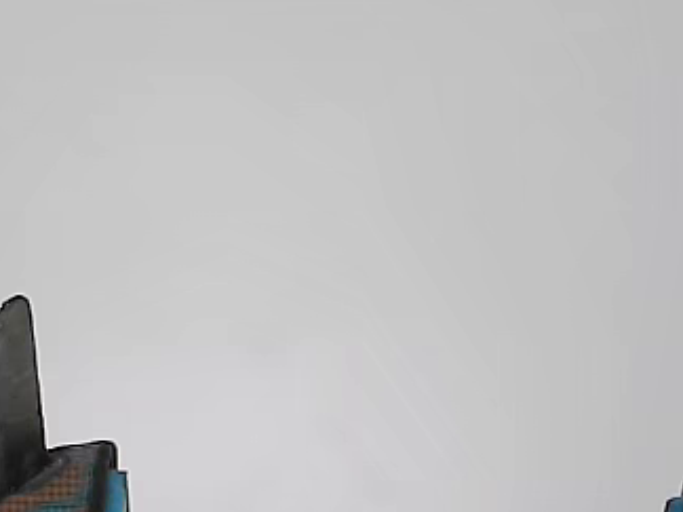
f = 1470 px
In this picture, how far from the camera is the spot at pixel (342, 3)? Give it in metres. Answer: About 0.328 m from the camera.
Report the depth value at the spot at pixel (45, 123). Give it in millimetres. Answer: About 312 mm.
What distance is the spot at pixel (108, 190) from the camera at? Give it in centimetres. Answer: Depth: 30.7 cm.
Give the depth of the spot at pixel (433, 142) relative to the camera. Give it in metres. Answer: I'd estimate 0.315 m.
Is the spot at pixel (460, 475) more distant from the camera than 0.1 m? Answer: yes
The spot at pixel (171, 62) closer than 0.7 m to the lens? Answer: yes
